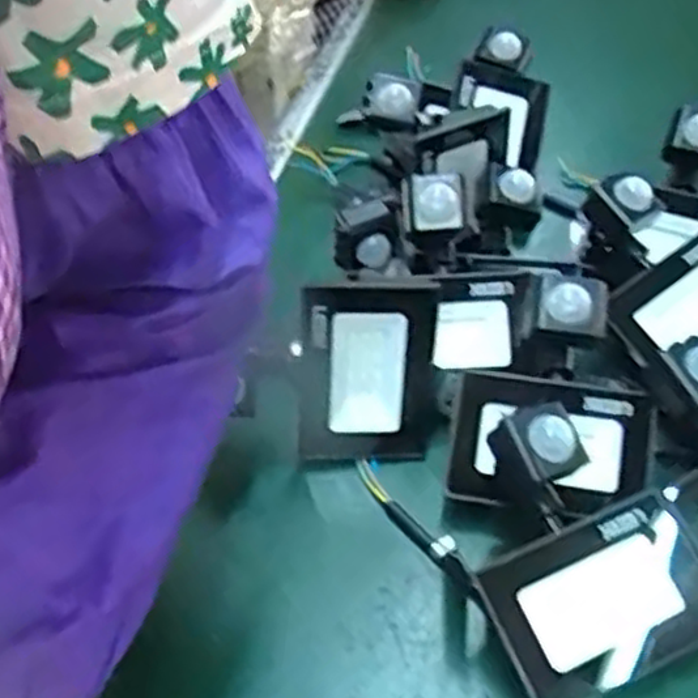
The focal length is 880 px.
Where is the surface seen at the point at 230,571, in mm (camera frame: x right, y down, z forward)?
(-63, 118, 464)

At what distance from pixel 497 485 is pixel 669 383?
10.5 cm

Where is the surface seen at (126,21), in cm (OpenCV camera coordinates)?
(-6.1, -9.0, 24.6)

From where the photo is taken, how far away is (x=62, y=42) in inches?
9.27

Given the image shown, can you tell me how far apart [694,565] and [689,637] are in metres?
0.03

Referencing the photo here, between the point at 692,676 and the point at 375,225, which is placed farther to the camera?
the point at 375,225

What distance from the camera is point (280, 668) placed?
0.43 metres

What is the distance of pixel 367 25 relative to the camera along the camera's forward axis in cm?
94.9

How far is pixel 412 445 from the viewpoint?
51.5 centimetres

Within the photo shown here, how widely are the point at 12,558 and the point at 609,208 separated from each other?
0.41 meters

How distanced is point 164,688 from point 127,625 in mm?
113

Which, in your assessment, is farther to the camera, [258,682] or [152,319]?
[258,682]

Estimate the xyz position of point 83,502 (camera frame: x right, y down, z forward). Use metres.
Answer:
(-0.090, 0.052, 0.300)

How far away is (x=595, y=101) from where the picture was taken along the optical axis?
47.07 inches

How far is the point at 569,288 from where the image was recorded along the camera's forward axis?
0.49 meters

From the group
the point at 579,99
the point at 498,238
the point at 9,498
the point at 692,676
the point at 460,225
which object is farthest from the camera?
the point at 579,99

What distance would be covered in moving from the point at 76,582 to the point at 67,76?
6.44 inches

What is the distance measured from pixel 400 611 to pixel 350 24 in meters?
0.66

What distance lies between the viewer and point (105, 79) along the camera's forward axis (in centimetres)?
25.0

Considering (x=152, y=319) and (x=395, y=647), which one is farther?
(x=395, y=647)

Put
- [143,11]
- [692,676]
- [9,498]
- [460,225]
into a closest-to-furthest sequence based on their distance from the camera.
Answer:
[143,11] < [9,498] < [692,676] < [460,225]

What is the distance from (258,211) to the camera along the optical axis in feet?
1.04

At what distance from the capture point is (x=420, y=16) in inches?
37.94
